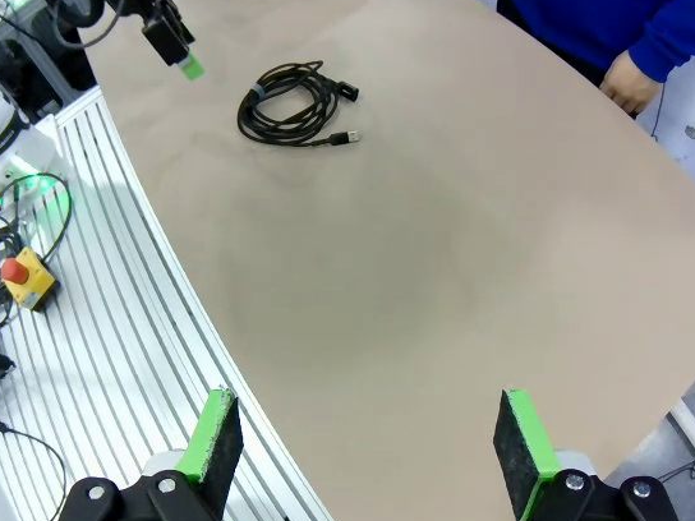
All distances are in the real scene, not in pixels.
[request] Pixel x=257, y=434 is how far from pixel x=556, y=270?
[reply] Roughly 16.7in
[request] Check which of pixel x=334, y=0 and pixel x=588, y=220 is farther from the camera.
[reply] Pixel x=334, y=0
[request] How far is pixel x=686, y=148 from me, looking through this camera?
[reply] Roughly 61.7in
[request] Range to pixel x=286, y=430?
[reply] Roughly 16.9in
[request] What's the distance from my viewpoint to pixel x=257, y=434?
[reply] Roughly 22.5in
